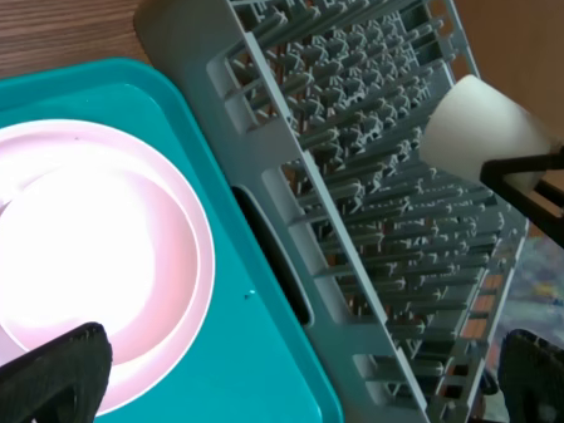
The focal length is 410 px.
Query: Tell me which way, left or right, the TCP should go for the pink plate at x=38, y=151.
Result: left
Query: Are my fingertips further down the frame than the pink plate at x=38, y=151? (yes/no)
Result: yes
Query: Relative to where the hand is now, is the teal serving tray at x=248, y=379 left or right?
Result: left
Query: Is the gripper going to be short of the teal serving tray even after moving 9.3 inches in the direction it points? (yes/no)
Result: no
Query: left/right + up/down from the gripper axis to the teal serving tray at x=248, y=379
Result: 1.9 inches left, then 8.6 inches down
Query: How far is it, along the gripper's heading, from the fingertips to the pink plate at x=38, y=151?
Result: 6.7 inches
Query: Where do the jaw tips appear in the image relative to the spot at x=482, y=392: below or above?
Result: above
